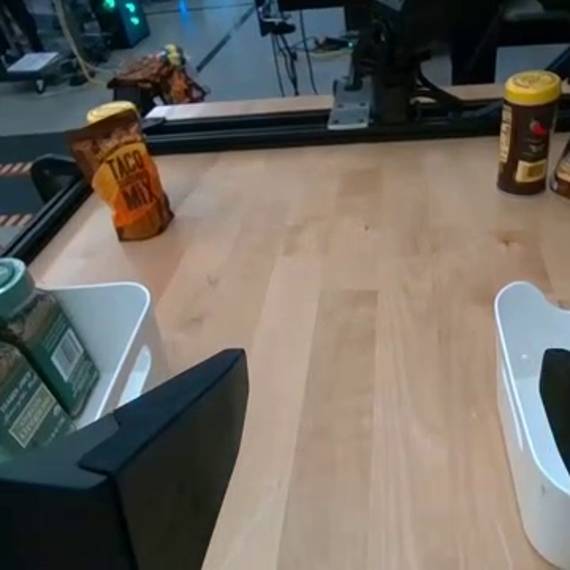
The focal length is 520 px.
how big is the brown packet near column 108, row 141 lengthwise 116 millimetres
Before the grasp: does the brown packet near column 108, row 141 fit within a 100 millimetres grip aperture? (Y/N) Y
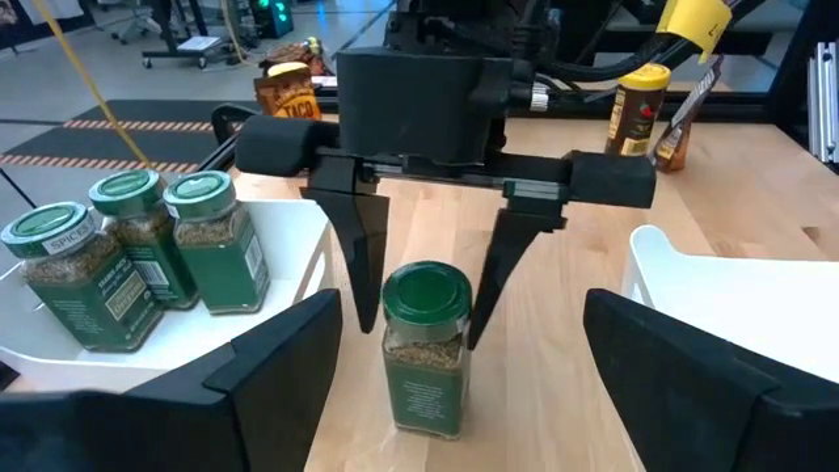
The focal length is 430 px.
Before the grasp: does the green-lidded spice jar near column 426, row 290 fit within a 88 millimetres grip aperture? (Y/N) Y
